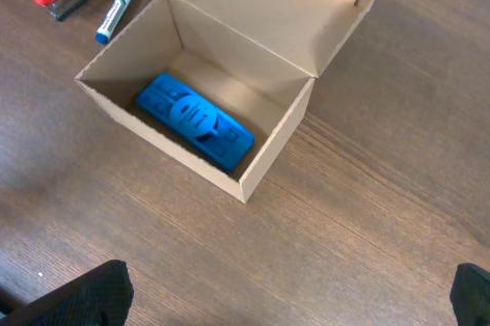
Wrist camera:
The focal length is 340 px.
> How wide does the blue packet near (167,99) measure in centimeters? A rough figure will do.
roughly 5 centimetres
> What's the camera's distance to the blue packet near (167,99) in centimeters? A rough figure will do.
It's roughly 40 centimetres from the lens.
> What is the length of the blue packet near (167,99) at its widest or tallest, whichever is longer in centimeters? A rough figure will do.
I'd guess 15 centimetres.
